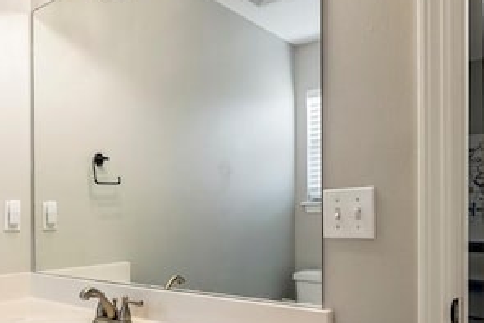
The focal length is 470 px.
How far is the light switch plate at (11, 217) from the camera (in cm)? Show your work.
Edges: (12, 199), (12, 232)
True size ≈ 13.0 cm
Apparent size = 232 - 199 = 33 px
Distance from the camera = focal length × true size / apparent size = 470 × 13.0 / 33 = 185.2 cm
